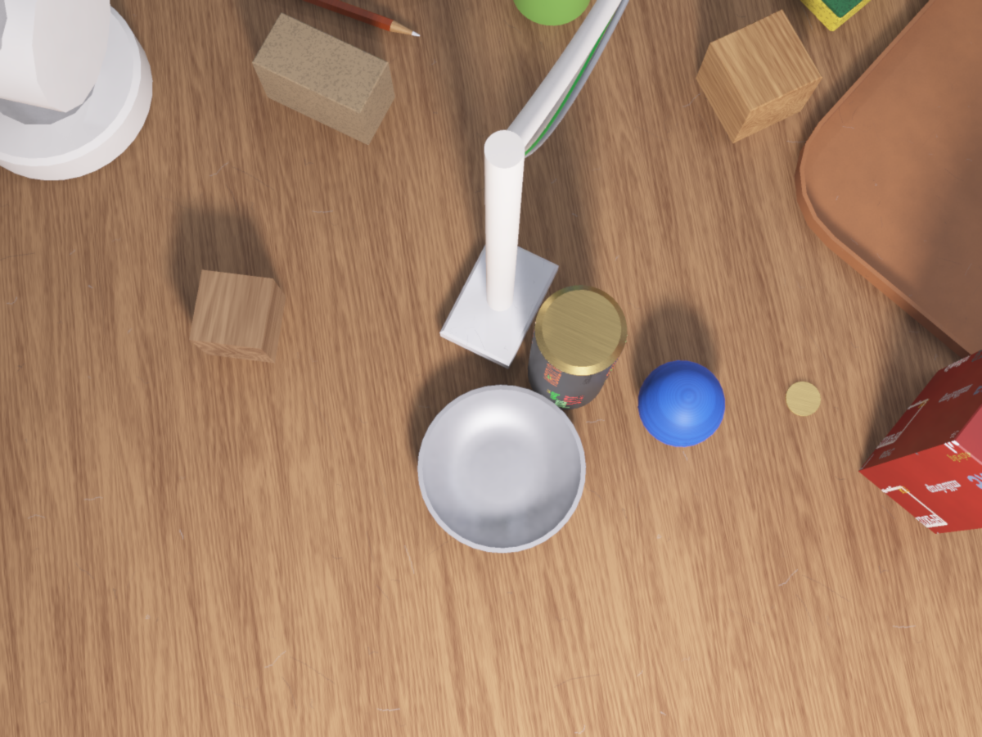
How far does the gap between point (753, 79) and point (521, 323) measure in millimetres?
225

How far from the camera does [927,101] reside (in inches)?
31.68

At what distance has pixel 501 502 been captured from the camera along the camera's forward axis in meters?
0.749

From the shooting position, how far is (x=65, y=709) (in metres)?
0.727

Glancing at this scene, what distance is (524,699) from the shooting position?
0.728 metres

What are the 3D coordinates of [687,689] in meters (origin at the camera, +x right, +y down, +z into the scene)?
(0.128, 0.208, 0.730)

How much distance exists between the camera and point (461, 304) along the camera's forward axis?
2.505ft

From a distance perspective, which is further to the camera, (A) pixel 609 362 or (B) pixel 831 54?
(B) pixel 831 54

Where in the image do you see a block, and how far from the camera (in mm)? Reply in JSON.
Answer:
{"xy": [237, 316], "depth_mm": 729}

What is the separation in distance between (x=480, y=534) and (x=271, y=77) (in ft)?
1.113

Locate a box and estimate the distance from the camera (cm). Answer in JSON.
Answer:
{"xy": [325, 78], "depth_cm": 75.1}

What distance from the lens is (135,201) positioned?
793mm

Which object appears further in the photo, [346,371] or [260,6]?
[260,6]

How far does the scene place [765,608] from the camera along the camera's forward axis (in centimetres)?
73.9

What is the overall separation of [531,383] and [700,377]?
112 mm

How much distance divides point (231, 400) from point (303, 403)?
0.160 ft

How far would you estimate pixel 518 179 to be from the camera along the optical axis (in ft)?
1.723

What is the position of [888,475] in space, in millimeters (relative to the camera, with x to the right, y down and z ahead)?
(255, 68, 719)

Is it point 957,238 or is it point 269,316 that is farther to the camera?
point 957,238
